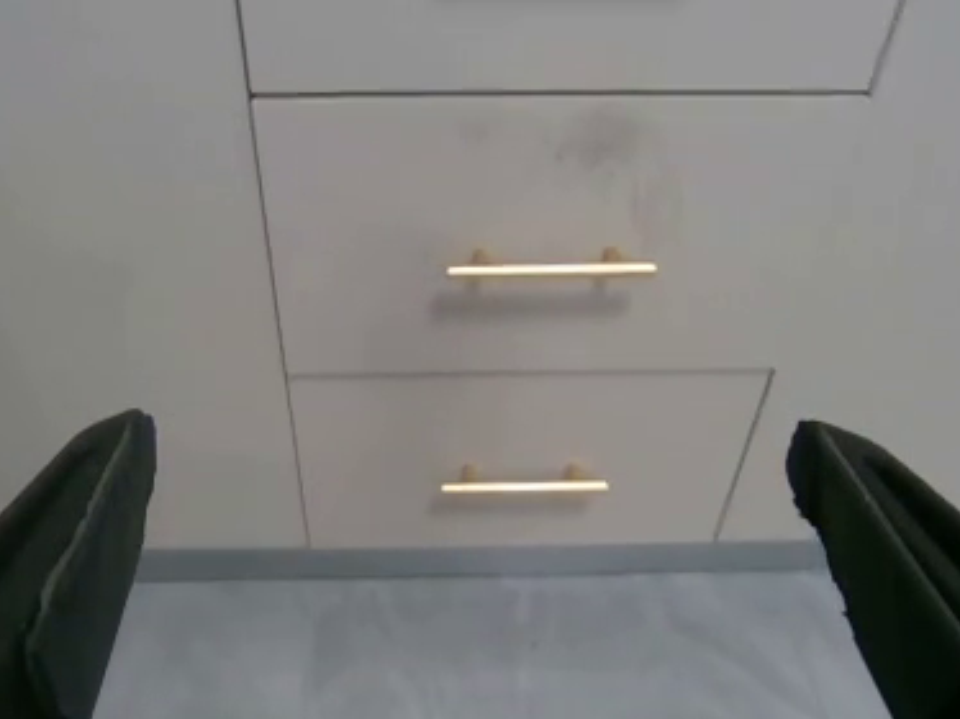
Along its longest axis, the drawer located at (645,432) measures 38.8 cm.
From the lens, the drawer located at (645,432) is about 71.8 cm away.
